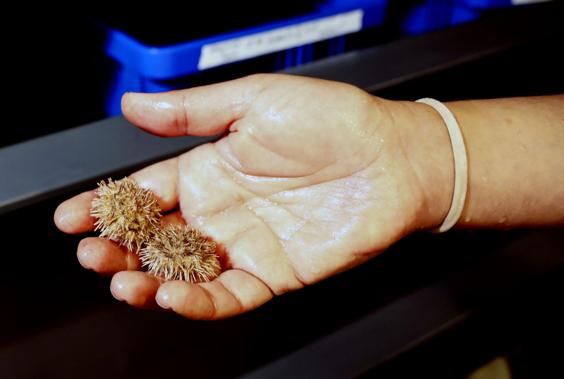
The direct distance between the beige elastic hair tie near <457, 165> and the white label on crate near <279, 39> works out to 12.8 cm.
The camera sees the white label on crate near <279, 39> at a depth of 38.3 cm.
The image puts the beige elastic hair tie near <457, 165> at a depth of 32.8 cm.
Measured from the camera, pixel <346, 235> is 31.4 cm away.
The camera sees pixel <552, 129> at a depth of 34.0 cm.
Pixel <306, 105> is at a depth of 31.9 cm.
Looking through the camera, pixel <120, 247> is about 31.1 cm away.
